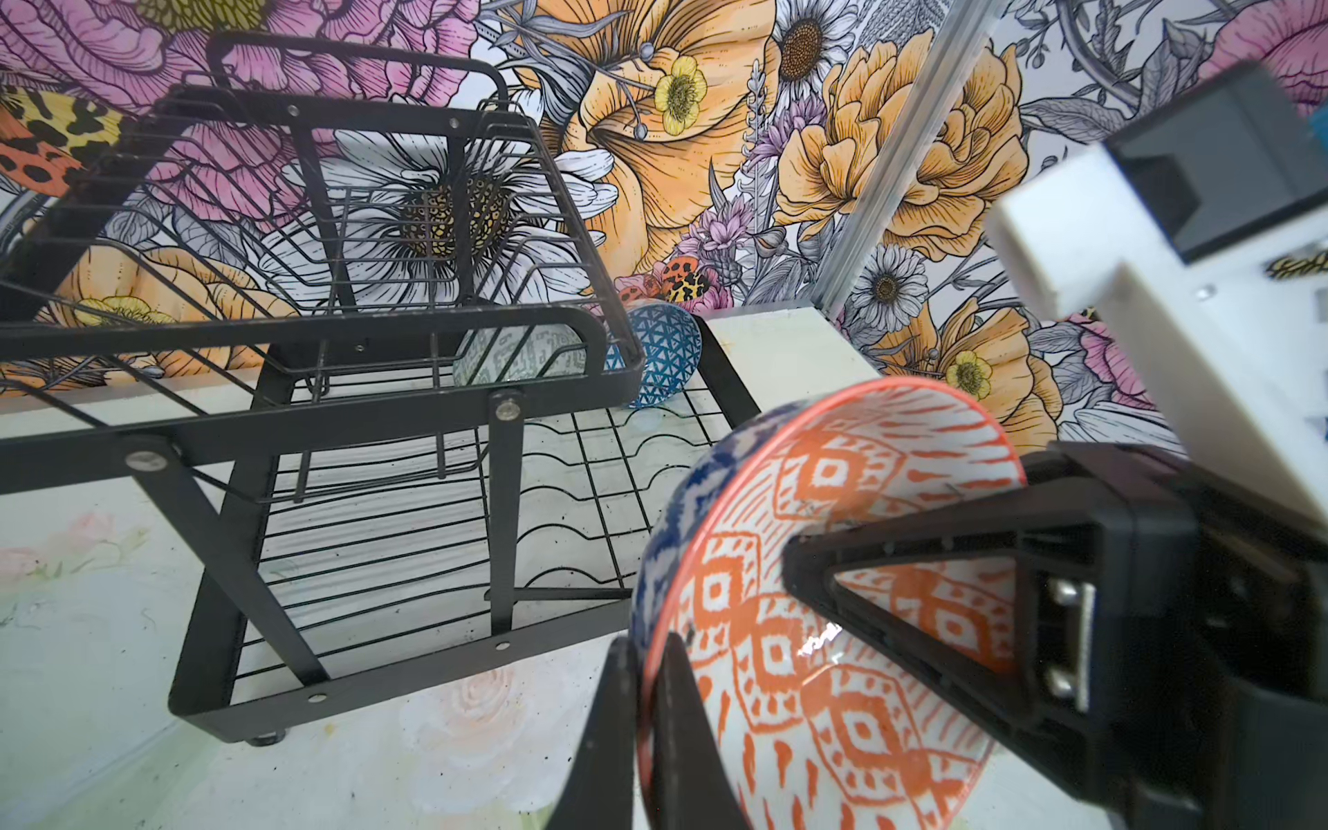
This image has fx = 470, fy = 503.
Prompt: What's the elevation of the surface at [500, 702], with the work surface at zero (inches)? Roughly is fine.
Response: Relative to the work surface, the height of the surface at [500, 702] is 0 in.

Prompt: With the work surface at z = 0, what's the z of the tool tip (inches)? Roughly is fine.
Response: The tool tip's height over the work surface is 10 in.

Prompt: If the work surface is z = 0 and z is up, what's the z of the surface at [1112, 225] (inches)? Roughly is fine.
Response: Relative to the work surface, the height of the surface at [1112, 225] is 13 in.

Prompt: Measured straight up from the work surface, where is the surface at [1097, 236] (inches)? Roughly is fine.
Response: Measured up from the work surface, the surface at [1097, 236] is at 13 in.

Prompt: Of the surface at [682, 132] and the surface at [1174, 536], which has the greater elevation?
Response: Of the surface at [682, 132] and the surface at [1174, 536], the surface at [1174, 536] is higher.

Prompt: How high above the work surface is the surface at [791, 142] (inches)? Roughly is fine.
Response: The surface at [791, 142] is 8 in above the work surface.

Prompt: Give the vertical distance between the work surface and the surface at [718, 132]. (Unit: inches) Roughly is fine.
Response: The surface at [718, 132] is 8 in above the work surface.

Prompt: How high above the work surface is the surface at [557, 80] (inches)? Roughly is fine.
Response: Relative to the work surface, the height of the surface at [557, 80] is 10 in.

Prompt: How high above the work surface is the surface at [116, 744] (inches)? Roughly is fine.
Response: The surface at [116, 744] is 0 in above the work surface.

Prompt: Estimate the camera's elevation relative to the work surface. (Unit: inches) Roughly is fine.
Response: The camera is 14 in above the work surface.

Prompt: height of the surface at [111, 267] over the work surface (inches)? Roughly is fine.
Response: Relative to the work surface, the height of the surface at [111, 267] is 4 in.

